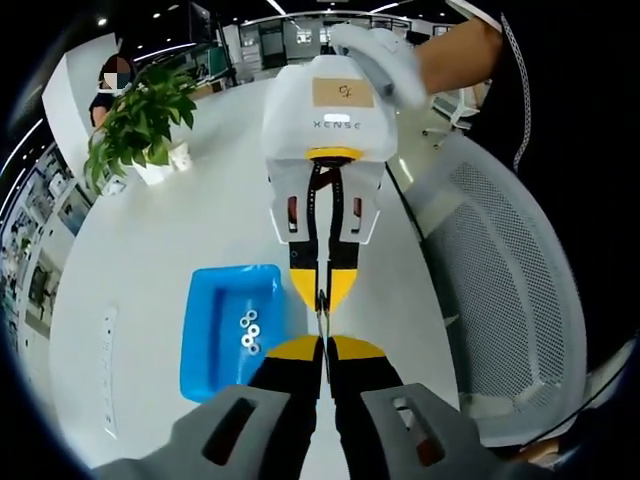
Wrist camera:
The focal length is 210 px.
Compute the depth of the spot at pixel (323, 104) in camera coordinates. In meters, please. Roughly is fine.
0.07 m
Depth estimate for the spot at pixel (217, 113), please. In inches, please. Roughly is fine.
30 in
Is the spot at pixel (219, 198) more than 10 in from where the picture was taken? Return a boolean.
true
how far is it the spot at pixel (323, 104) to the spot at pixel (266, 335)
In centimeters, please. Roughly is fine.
25 cm
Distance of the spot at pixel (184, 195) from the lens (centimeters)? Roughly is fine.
42 cm
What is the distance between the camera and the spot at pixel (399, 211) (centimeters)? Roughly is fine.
34 cm
